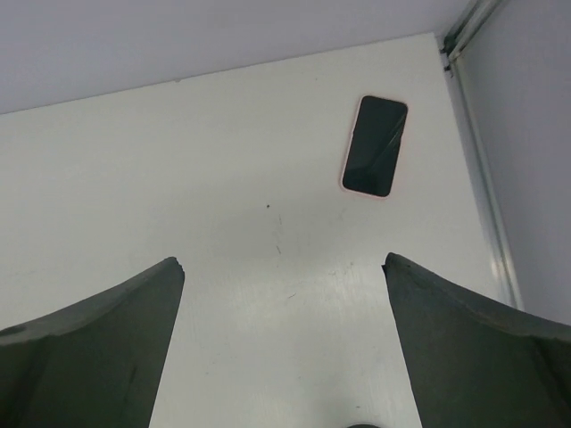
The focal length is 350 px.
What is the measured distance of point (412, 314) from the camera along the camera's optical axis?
0.117m

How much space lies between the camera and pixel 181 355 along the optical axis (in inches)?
19.56

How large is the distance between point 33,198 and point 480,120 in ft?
2.288

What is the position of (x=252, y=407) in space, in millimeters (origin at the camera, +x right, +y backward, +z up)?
(-47, -485, -264)

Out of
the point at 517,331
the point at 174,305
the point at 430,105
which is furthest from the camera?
the point at 430,105

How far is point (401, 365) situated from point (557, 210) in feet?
0.916

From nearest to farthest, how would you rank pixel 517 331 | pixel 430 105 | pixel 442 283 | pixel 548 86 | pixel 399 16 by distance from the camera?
pixel 517 331 → pixel 442 283 → pixel 548 86 → pixel 399 16 → pixel 430 105

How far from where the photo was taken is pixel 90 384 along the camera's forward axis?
79 millimetres

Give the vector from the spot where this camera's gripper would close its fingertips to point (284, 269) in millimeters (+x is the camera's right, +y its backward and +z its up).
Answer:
(-2, -353, -56)

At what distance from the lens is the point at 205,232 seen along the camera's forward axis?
0.513 m

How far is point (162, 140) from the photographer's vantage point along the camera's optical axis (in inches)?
20.85

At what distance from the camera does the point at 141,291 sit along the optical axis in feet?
0.349

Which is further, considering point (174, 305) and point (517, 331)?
point (174, 305)

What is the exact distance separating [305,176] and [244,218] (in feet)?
0.360

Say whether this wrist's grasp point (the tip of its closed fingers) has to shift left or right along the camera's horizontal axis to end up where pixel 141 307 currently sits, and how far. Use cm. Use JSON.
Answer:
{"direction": "left", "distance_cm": 4.3}

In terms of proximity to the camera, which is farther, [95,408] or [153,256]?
[153,256]

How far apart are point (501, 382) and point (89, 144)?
599 millimetres

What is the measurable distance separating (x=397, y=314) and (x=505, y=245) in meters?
0.472

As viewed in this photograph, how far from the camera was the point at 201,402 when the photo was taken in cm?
48.9

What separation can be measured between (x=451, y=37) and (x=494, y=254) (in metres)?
0.340

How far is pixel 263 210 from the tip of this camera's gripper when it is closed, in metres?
0.366

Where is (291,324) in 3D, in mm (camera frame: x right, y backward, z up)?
(7, -495, -150)

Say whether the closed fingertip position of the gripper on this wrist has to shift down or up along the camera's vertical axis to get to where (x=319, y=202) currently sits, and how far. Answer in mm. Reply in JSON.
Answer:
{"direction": "up", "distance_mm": 41}

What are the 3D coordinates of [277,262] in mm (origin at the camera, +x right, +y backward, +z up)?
(-14, -504, -63)

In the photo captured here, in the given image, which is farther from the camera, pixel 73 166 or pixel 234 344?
pixel 73 166

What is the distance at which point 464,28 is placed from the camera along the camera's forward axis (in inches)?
19.96

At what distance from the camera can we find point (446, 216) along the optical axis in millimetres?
501
